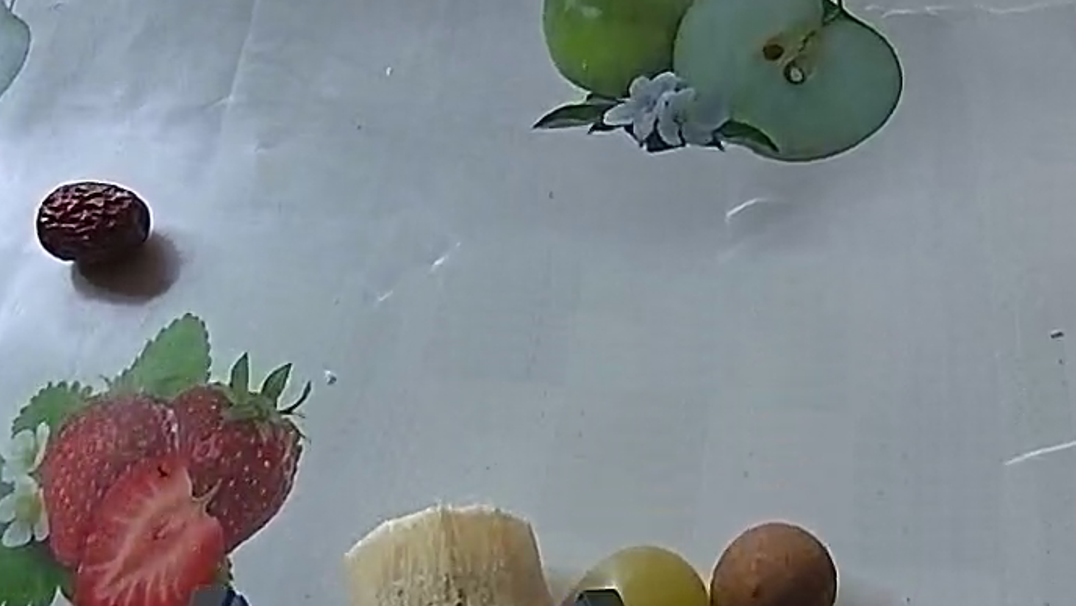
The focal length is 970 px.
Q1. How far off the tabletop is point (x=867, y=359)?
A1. It's 0.0 cm up.

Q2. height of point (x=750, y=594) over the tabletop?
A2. Its height is 1.7 cm.

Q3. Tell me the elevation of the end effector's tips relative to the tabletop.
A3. The drop is 4.0 cm.

